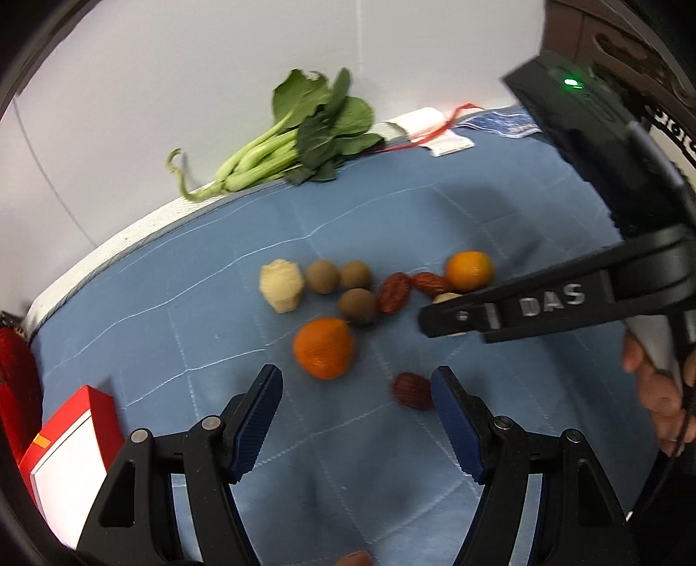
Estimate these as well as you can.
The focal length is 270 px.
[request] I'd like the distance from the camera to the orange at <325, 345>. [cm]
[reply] I'd estimate 13.9 cm.
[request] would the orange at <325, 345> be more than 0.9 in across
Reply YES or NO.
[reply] YES.
